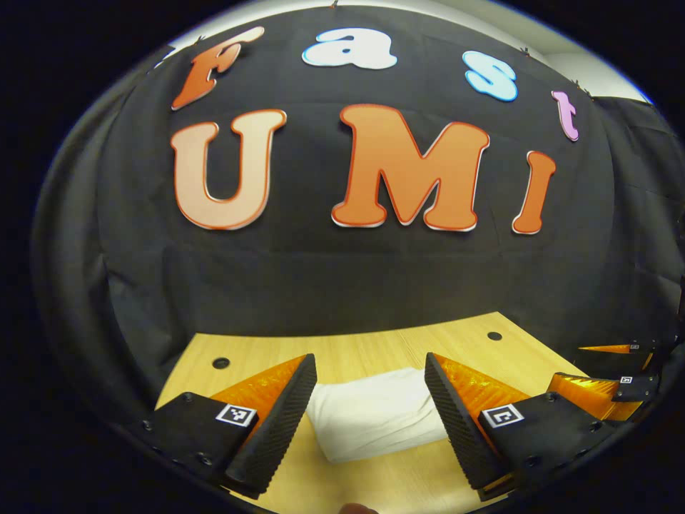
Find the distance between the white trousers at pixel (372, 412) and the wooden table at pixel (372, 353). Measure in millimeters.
200 millimetres
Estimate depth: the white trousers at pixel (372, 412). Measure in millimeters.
302 millimetres
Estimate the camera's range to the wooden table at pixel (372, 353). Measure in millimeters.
496 millimetres
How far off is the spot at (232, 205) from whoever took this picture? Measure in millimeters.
385 millimetres
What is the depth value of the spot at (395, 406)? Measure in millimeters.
325 millimetres
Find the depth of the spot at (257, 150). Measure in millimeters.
350 millimetres
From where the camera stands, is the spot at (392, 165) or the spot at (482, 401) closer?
The spot at (482, 401)
